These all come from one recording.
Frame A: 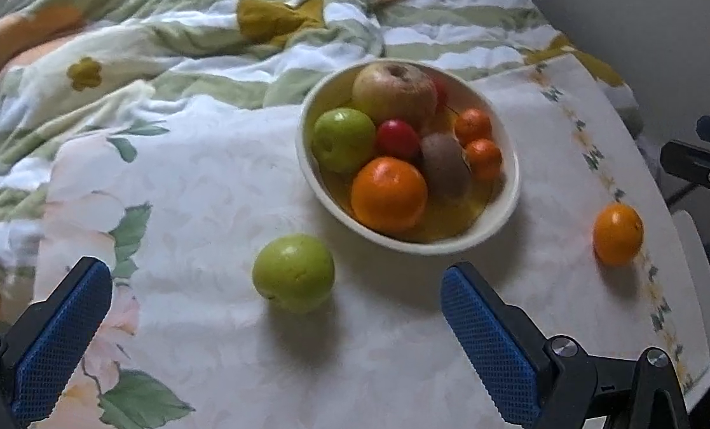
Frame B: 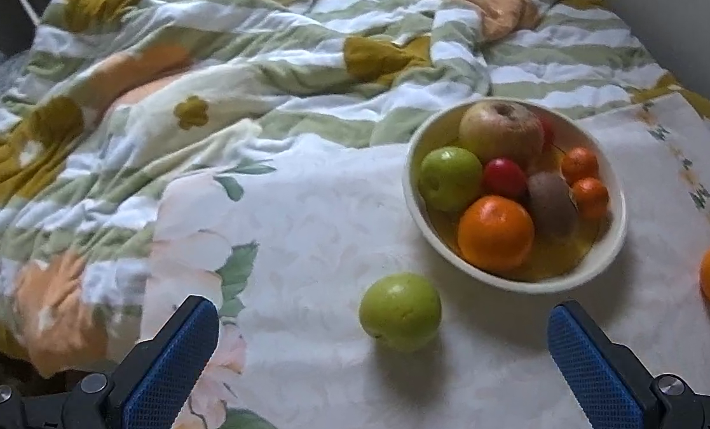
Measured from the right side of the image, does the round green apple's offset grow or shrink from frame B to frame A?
Grow.
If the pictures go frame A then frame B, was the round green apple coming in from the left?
Yes.
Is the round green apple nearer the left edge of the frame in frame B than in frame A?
No.
